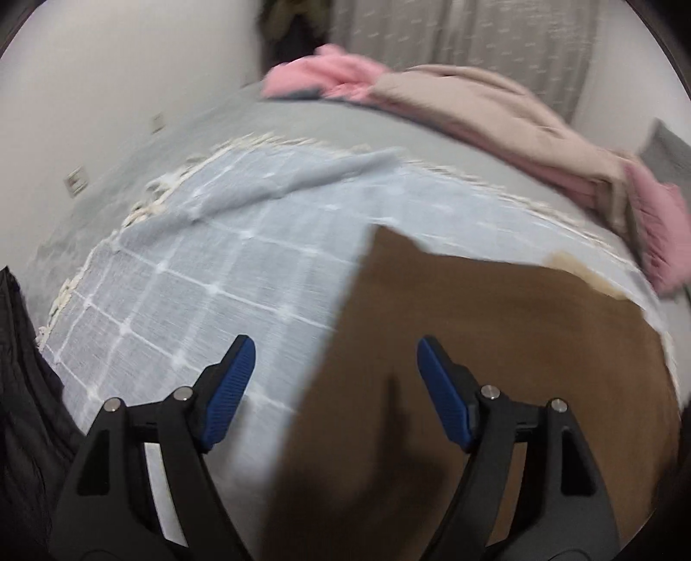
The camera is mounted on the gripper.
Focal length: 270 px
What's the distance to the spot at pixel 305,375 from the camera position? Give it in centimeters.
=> I'd estimate 18.2 cm.
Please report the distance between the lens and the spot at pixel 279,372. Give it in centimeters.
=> About 18.1 cm from the camera.
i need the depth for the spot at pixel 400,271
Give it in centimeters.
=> Roughly 23.3 cm.
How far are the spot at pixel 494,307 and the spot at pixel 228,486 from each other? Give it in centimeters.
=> About 25.2 cm apart.
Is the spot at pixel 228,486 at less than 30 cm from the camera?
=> yes
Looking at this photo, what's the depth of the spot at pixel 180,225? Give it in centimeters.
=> Maybe 25.7 cm.
